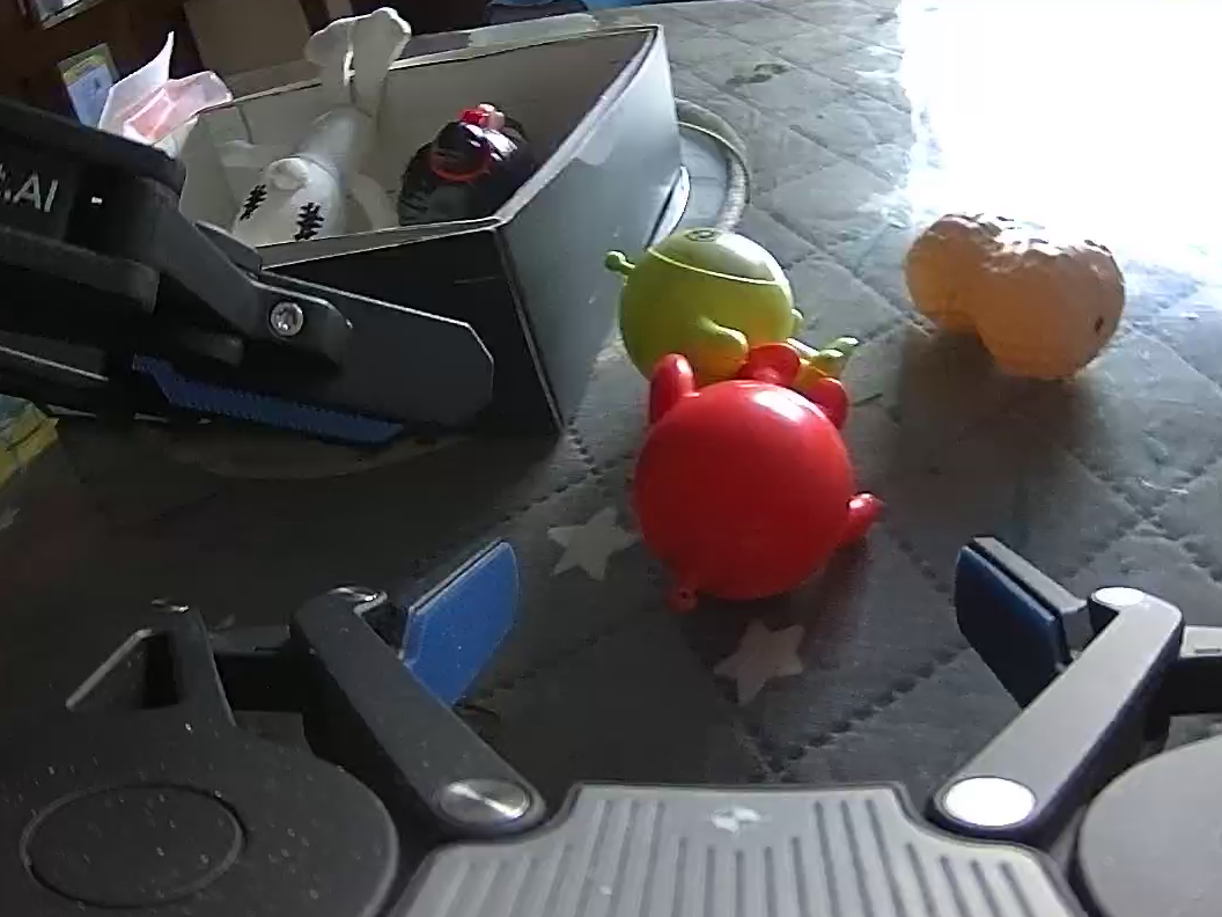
Listing the yellow peanut toy located at (1017, 294) and the red round toy located at (740, 490) by position from left to right, someone accidentally reversed the order. Which ended up first, the yellow peanut toy located at (1017, 294) or the red round toy located at (740, 490)?
the yellow peanut toy
If this photo were flipped upside down, would the green round toy located at (705, 300) appear above the red round toy located at (740, 490)?
no
Which direction, right or left, in the image should the yellow peanut toy located at (1017, 294) be carried to place it onto the green round toy located at (705, 300)?
left
If the photo were flipped upside down, which of the yellow peanut toy located at (1017, 294) or the red round toy located at (740, 490) would end up nearer the bottom edge?
the yellow peanut toy
